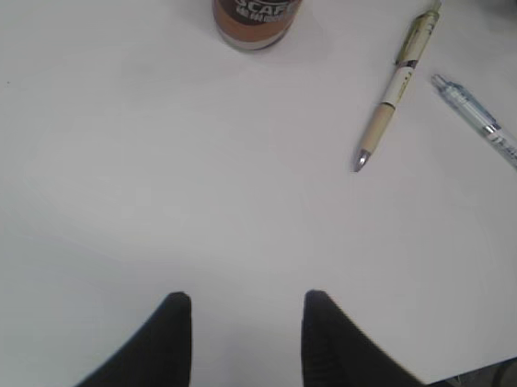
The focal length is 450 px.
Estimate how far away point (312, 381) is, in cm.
10.7
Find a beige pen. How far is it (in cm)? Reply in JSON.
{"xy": [424, 25], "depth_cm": 34.0}
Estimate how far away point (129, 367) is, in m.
0.082
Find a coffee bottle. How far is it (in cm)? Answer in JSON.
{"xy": [250, 25], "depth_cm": 28.8}
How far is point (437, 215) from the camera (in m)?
0.339
